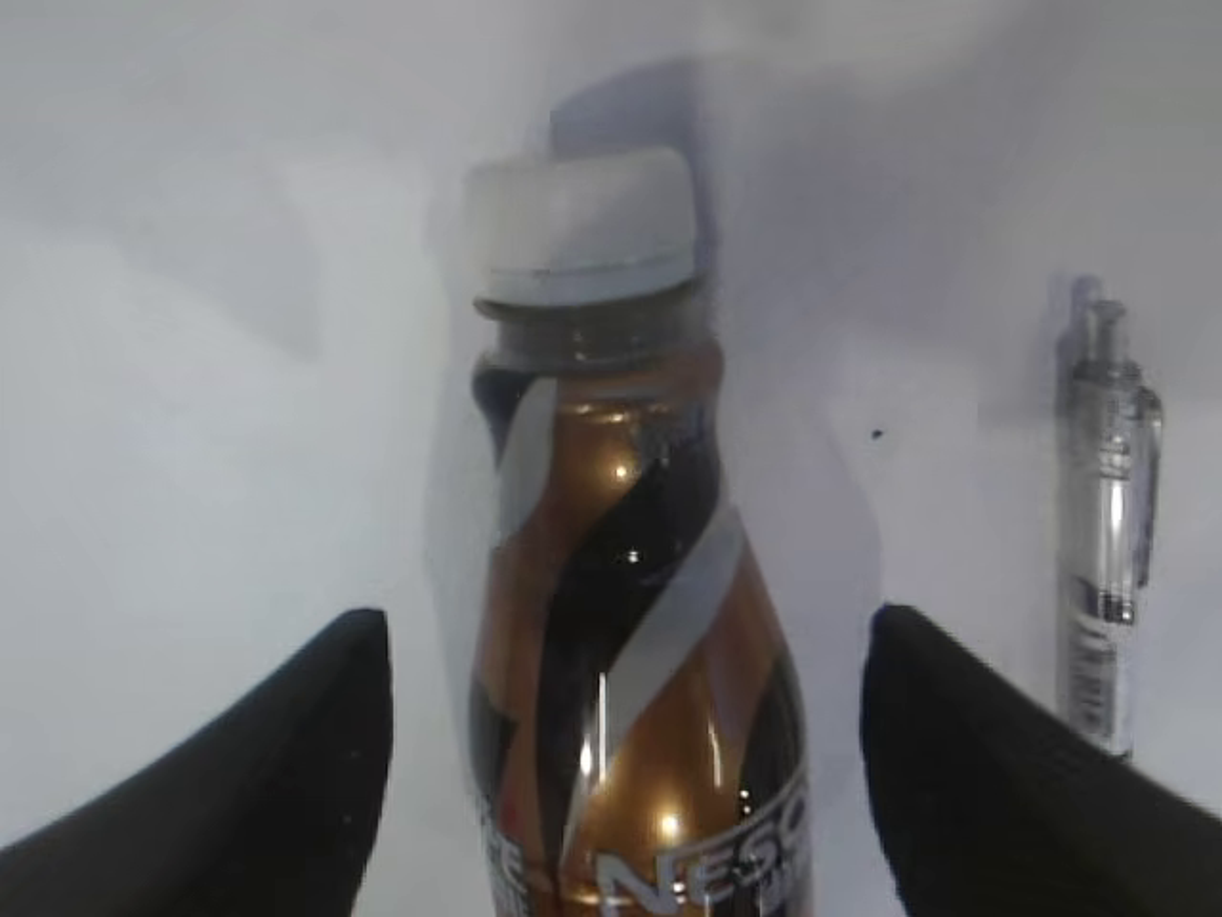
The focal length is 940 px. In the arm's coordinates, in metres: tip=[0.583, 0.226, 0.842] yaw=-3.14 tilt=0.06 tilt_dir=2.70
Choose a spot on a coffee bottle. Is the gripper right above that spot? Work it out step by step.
Coffee bottle: pixel (619, 631)
Going straight down, the gripper lands at: (624, 629)
Offset right in the image ≈ -0.001 m
Offset up in the image ≈ -0.001 m
Image right, in the arm's axes = (cos(yaw), sin(yaw)) = (cos(-3.14), sin(-3.14)) = (-1.000, -0.002)
Image up, in the arm's axes = (-sin(yaw), cos(yaw)) = (0.002, -1.000)
Move = offset right × image right + offset up × image up = -0.001 × (-1.000, -0.002) + (-0.001) × (0.002, -1.000) = (0.001, 0.001) m
Goal = tip + move = (0.583, 0.226) + (0.001, 0.001) = (0.584, 0.227) m
Distance to move = √(0.001² + 0.001²) = 0.001 m
Lined up (within 0.02 m)? 0.001 < 0.02, so yes
